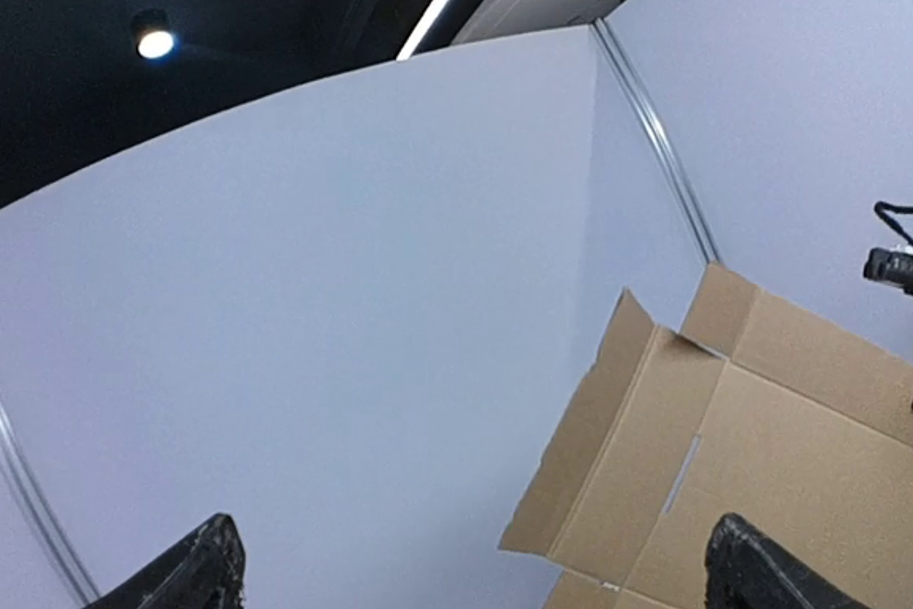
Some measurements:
What is the distance that the fingertips are from the box at column 766, row 414? -> 31.8 cm
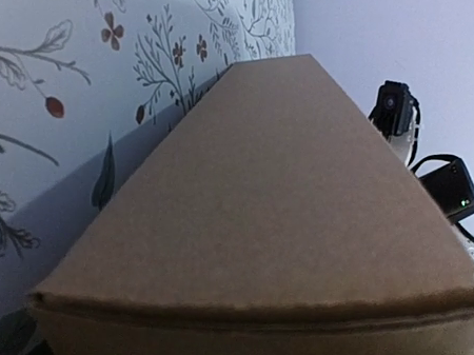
What is the distance that the fingertips are from the cardboard at column 273, row 267? -> 5.4 cm
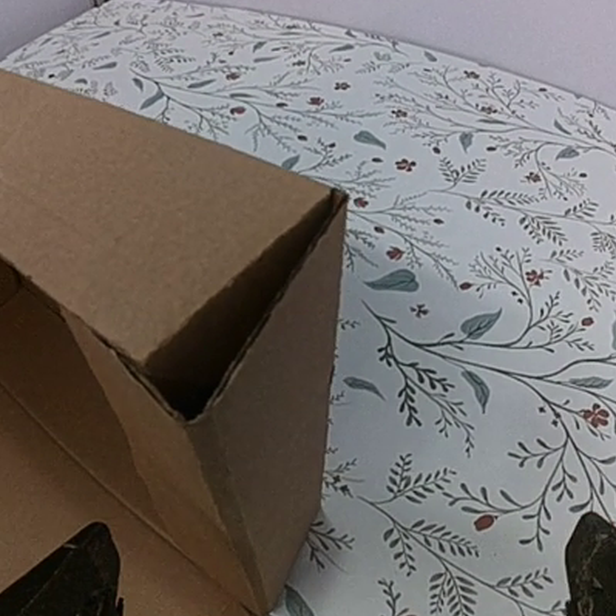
What is the distance that the fingertips are from the box at column 133, row 278? -> 6.6 cm
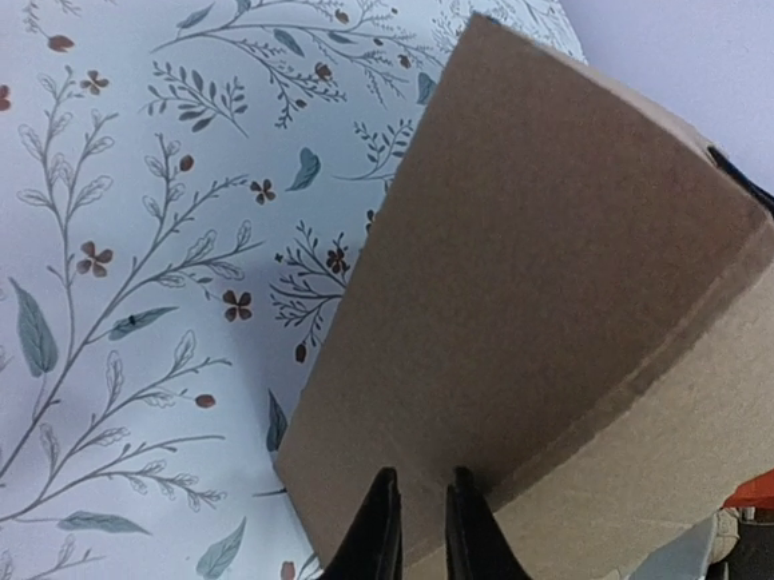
What is the distance that the fingertips are from the cardboard at column 578, row 320? -> 5.3 cm
